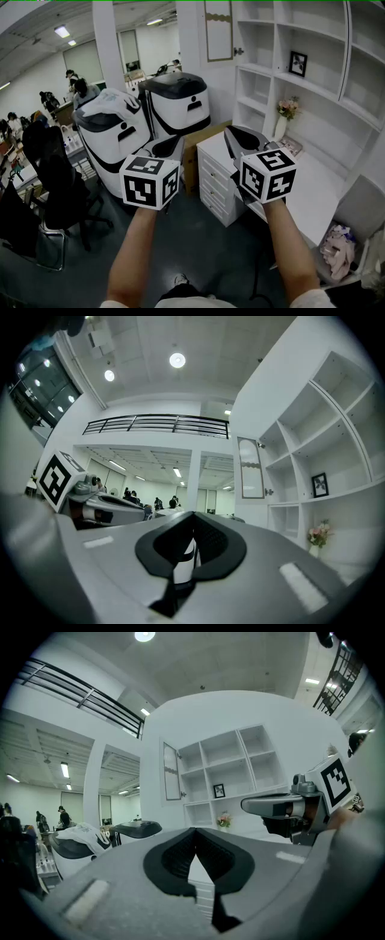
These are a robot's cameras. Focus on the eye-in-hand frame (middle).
* **farther item, the spot at 189,427 vs the spot at 243,452:** spot at 189,427
* **the spot at 208,420-the spot at 173,481 closer to camera:** spot at 208,420
* **depth at the cabinet door at pixel 250,468 (cm):** 68
* **the spot at 207,410 distance from viewpoint (cm):** 356
* **the spot at 182,498 z-depth (cm):** 548
